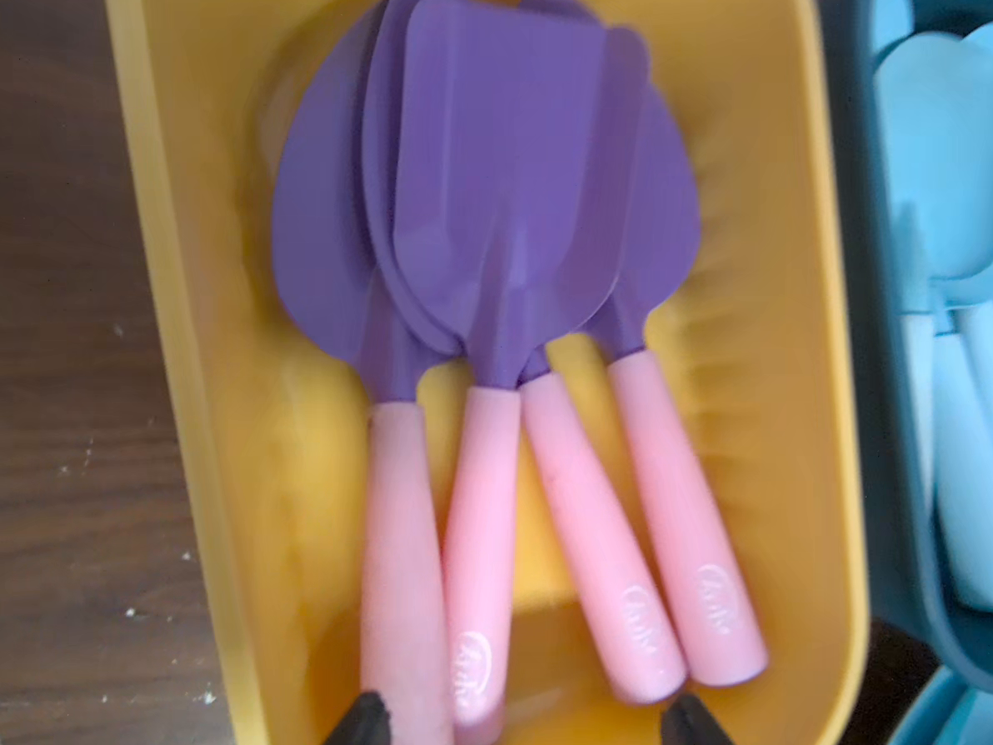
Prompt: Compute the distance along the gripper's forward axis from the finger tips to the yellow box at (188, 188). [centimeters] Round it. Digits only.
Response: 6

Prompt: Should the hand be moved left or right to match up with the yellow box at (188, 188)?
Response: left

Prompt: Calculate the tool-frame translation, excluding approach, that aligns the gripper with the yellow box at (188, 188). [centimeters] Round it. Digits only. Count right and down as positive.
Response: (-7, -7)

